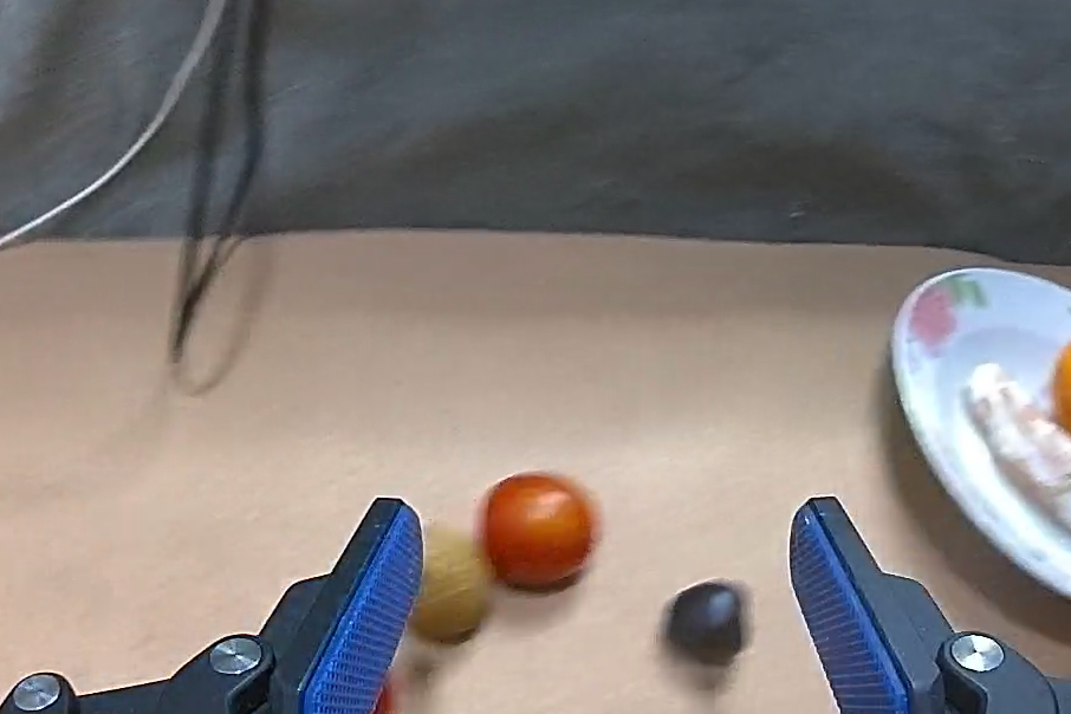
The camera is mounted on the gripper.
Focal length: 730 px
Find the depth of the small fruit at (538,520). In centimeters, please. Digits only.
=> 18.8
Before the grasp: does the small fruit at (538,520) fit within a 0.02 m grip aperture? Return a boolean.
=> False
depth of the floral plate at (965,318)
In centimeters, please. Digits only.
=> 29.3
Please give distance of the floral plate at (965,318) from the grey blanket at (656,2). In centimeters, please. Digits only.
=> 18.7
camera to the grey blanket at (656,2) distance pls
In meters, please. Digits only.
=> 0.247
